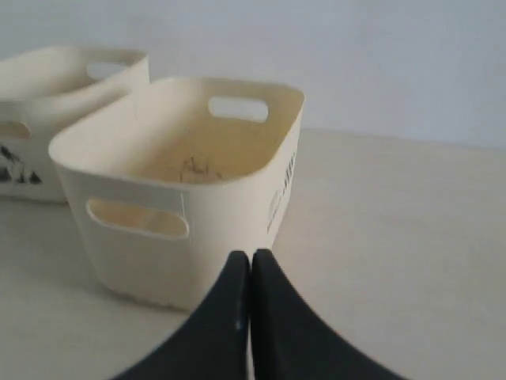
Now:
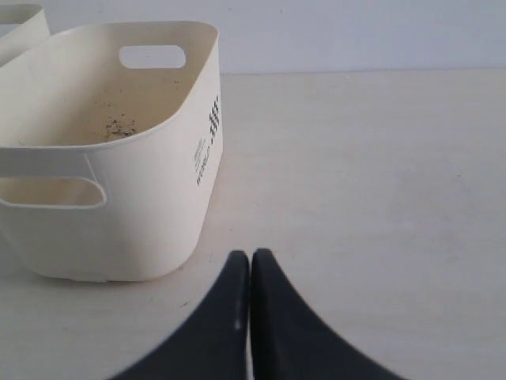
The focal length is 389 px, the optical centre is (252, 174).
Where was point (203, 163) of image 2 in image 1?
[274, 211]
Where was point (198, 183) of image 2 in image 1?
[267, 229]
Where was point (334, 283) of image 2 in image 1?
[389, 359]
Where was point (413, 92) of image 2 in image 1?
[488, 174]
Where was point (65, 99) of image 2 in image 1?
[156, 135]
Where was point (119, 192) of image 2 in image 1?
[201, 231]
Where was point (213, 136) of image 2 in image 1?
[285, 187]
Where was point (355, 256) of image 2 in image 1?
[414, 335]
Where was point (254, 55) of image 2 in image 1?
[328, 116]
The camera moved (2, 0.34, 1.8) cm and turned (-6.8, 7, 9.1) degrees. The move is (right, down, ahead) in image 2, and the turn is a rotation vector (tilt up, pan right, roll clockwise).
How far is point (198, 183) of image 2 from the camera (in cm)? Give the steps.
Match in image 1: (267, 229)
Lens distortion: small
Corrected for the turn = (267, 229) rotated by (6.8, -7, -9.1) degrees = (224, 183)
Parallax in x = 224 - 198 = 26 px
Pixels from centre = 224 - 252 = -28 px
Depth = (focal length * move right - pixels from centre * move ahead) / parallax = (389 * 2 - (-28) * 1.8) / 26 = (778 - (-50.4)) / 26 = 828.4 / 26 = 31.9 cm
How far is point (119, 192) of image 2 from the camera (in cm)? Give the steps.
Match in image 1: (201, 231)
Lens distortion: small
Corrected for the turn = (201, 231) rotated by (6.8, -7, -9.1) degrees = (159, 197)
Parallax in x = 159 - 119 = 40 px
Pixels from centre = 159 - 252 = -93 px
Depth = (focal length * move right - pixels from centre * move ahead) / parallax = (389 * 2 - (-93) * 1.8) / 40 = (778 - (-167.4)) / 40 = 945.4 / 40 = 23.6 cm
